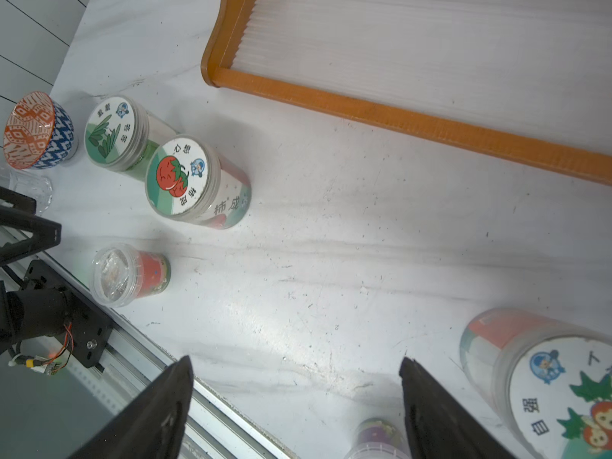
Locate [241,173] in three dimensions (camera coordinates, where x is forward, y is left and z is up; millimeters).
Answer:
(318, 81, 66)

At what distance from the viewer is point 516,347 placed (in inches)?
6.90

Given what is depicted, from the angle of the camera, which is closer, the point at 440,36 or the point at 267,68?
the point at 440,36

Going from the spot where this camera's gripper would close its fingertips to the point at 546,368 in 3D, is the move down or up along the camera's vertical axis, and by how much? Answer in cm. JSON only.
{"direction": "down", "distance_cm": 2.9}

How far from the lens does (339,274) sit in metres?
0.29

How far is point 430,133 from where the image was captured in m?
0.27

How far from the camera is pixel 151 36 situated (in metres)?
0.40

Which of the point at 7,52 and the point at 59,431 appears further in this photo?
the point at 7,52

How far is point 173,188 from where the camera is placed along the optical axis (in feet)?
0.83

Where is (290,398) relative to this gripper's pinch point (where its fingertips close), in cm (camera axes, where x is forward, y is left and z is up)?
(18.9, 1.4, -12.4)

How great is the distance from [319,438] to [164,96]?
1.541 ft

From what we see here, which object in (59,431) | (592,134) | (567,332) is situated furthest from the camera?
(59,431)

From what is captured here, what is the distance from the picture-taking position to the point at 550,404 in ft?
0.53

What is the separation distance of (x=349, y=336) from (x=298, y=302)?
65 mm

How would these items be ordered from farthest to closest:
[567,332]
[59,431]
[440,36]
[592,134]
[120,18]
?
1. [120,18]
2. [59,431]
3. [440,36]
4. [592,134]
5. [567,332]

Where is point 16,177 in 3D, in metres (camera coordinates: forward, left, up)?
(0.382, 0.457, 0.076)

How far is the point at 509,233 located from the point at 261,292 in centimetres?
26.1

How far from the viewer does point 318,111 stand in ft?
1.01

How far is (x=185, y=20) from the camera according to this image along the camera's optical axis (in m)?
0.39

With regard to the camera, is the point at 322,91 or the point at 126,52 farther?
the point at 126,52

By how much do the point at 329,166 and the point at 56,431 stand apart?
53.2cm

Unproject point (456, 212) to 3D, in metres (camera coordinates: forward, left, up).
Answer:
(0.264, -0.150, 0.016)

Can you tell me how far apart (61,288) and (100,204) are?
13.1 centimetres

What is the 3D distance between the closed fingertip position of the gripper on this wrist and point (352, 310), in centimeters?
19.3

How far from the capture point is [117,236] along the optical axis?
0.37 meters

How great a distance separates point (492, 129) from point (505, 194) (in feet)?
0.19

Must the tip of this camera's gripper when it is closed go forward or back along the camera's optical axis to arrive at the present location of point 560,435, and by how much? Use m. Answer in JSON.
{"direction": "forward", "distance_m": 0.063}
